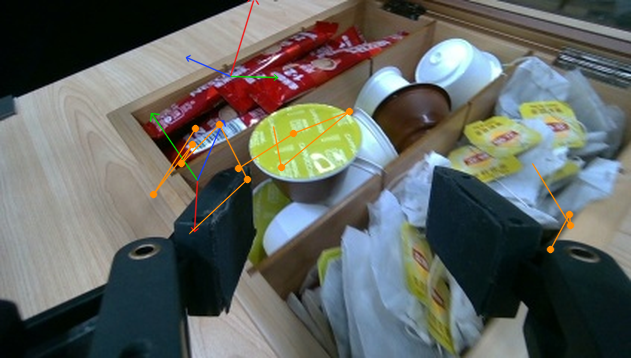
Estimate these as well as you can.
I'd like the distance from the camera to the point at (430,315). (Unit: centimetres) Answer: 11.0 centimetres
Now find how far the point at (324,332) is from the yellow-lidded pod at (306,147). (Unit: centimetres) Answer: 7.7 centimetres
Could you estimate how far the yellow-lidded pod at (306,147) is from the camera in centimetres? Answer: 14.7 centimetres
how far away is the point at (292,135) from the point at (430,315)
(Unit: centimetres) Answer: 9.5 centimetres
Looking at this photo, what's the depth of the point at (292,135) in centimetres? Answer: 15.4 centimetres
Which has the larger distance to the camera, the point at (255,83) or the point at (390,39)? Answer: the point at (390,39)
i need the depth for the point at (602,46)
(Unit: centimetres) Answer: 17.5 centimetres
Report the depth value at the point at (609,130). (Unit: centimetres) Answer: 17.2 centimetres
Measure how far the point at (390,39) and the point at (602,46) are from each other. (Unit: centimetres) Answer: 12.3 centimetres
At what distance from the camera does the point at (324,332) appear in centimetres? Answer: 11.2 centimetres
